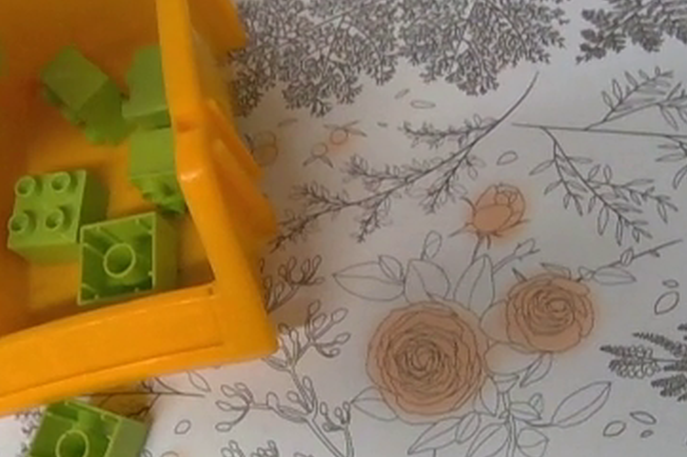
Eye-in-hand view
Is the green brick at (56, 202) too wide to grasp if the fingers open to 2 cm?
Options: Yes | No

Yes

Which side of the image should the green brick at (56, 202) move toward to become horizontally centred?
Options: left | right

right

